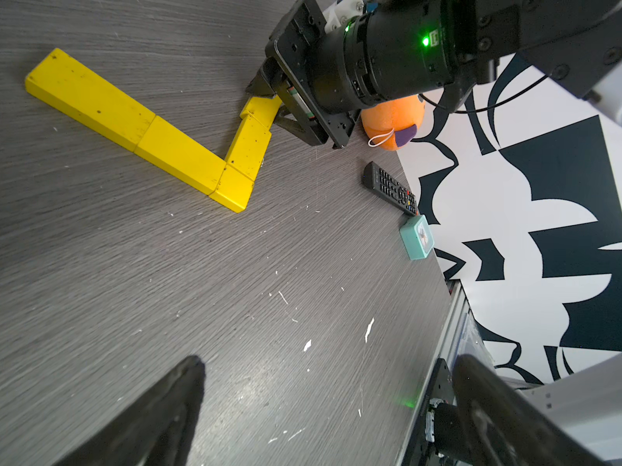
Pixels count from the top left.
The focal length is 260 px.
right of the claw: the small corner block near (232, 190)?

nope

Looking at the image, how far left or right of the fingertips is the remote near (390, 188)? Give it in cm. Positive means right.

11.5

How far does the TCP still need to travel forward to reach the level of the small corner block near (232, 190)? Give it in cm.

15.9

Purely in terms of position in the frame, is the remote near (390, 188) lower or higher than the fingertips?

higher

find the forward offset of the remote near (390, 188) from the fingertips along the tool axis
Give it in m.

0.363

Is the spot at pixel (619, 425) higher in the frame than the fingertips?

nope

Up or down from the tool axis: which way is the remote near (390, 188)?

down

